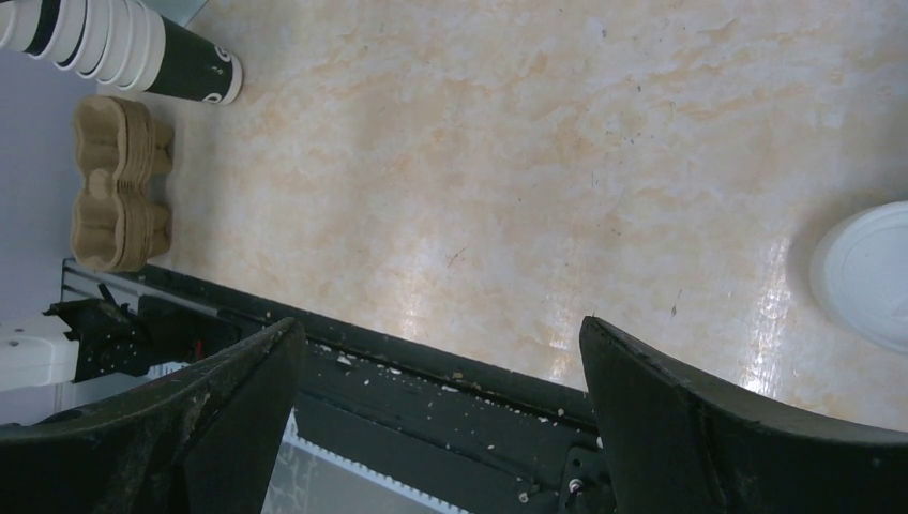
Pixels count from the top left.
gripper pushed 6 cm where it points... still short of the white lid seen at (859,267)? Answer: yes
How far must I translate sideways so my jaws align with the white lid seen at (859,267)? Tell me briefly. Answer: 25.9 cm to the right or so.
